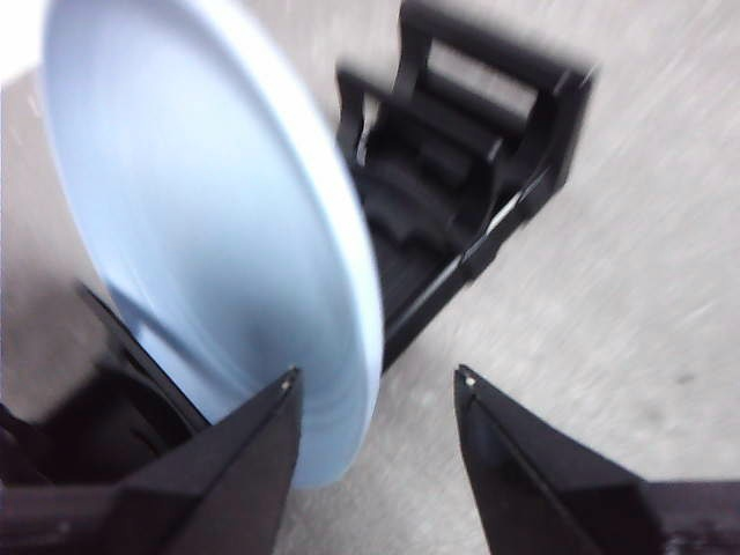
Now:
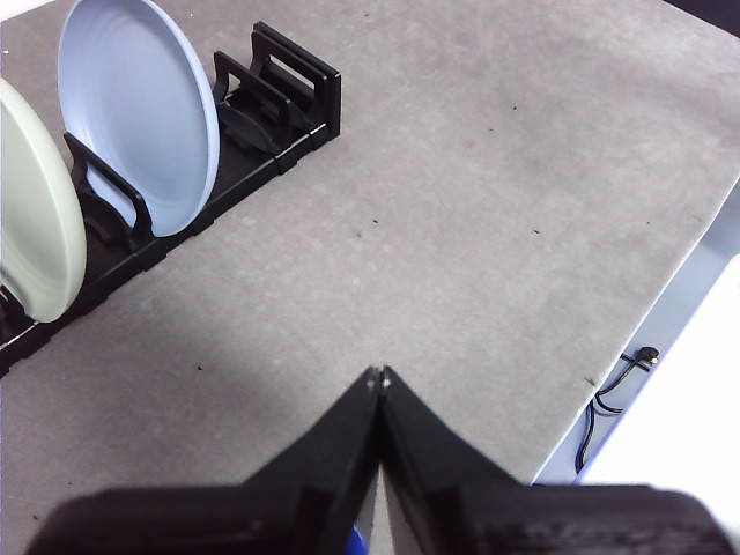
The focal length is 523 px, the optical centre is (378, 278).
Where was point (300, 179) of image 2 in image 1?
[506, 290]
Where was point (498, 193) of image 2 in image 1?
out of view
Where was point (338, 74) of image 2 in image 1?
[584, 81]
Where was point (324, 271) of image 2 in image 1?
hidden
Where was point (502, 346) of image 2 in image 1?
out of view
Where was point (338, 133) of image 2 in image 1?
[565, 181]
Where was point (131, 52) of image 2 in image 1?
[168, 116]
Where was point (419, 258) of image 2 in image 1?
out of view
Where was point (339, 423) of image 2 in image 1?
on the gripper
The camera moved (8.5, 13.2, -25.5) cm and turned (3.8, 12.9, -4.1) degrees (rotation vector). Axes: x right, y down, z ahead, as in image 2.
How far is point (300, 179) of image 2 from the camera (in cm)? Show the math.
In image 1: (506, 290)
Lens distortion: small
Without the rotation = (506, 290) rotated by (-3.8, -12.9, 4.1) degrees = (384, 329)
Shift in y = 329 − 179 = 150 px
Pixels from centre = 329 − 278 = 51 px
Depth = (focal length × move down − pixels from centre × move ahead) ÷ shift = (523 × 13.2 − 51 × (-25.5)) ÷ 150 = (6903.6 − (-1300.5)) ÷ 150 = 8204.1 ÷ 150 = 54.7 cm
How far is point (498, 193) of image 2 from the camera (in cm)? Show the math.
In image 1: out of view, so can't triangulate
Depth ≈ 55.7 cm
